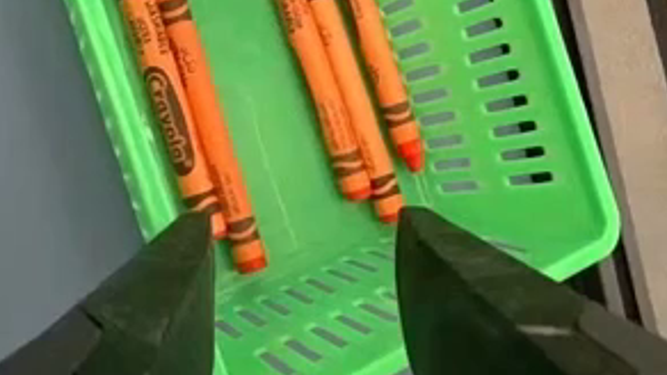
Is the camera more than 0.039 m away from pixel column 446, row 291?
Yes

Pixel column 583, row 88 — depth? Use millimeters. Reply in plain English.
The estimated depth of pixel column 583, row 88 from the camera is 264 mm.

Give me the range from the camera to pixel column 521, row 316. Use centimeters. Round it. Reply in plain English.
Pixel column 521, row 316 is at a depth of 8 cm.

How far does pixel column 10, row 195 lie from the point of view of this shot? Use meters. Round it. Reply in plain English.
The camera sees pixel column 10, row 195 at a depth of 0.17 m.

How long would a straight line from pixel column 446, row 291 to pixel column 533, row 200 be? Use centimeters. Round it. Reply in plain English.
A string stretched from pixel column 446, row 291 to pixel column 533, row 200 would measure 12 cm.

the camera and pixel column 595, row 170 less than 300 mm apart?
Yes

